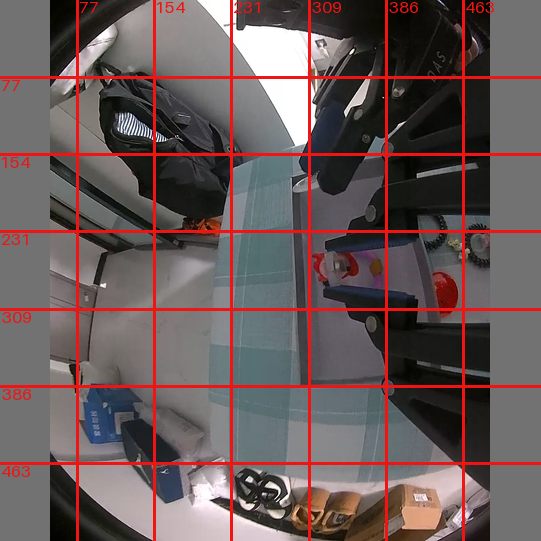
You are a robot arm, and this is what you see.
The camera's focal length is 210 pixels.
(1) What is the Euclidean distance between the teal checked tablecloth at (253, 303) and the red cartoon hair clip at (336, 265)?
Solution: 13.0 cm
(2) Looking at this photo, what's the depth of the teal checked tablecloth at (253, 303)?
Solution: 22.8 cm
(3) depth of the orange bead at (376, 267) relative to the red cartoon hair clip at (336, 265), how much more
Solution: 4.7 cm
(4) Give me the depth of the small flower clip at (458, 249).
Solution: 15.1 cm
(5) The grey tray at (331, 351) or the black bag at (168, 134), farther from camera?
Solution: the black bag
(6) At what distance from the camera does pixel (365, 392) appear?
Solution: 15.3 cm
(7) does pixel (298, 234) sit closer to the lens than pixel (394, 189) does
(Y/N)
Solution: N
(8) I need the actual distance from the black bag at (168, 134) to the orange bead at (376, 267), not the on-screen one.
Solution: 43.9 cm
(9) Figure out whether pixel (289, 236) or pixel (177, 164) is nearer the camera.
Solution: pixel (289, 236)
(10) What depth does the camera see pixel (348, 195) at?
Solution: 21.5 cm
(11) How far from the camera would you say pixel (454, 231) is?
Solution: 16.3 cm
